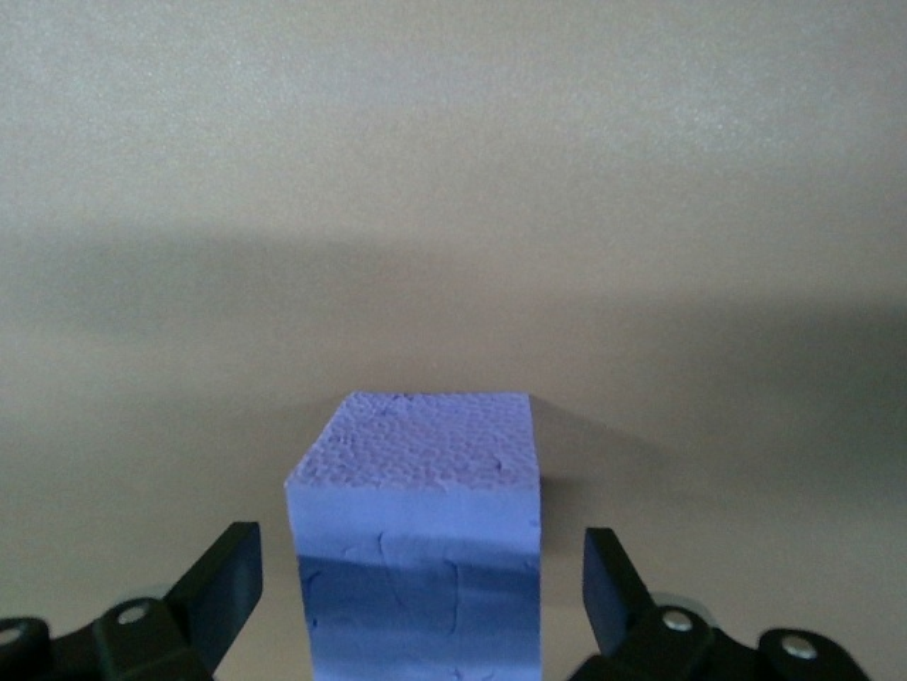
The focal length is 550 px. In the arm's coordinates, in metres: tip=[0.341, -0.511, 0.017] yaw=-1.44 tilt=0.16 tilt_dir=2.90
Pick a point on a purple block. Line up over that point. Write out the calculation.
Purple block: at (417, 548)
Where the gripper would land: (423, 554)
Offset right in the image: about 0.004 m
Offset up in the image: about 0.027 m
Image right, in the arm's axes = (cos(yaw), sin(yaw)) = (cos(-1.44), sin(-1.44)) = (0.130, -0.991)
Image up, in the arm's axes = (-sin(yaw), cos(yaw)) = (0.991, 0.130)
Move = offset right * image right + offset up * image up = 0.004 * (0.130, -0.991) + 0.027 * (0.991, 0.130) = (0.027, 0.000) m
New position = tip + move = (0.341, -0.511) + (0.027, 0.000) = (0.368, -0.511) m
Distance to move = sqrt(0.027^2 + 0.000^2) = 0.027 m
Lined up before the move (within 0.02 m)? 0.027 >= 0.02, so no
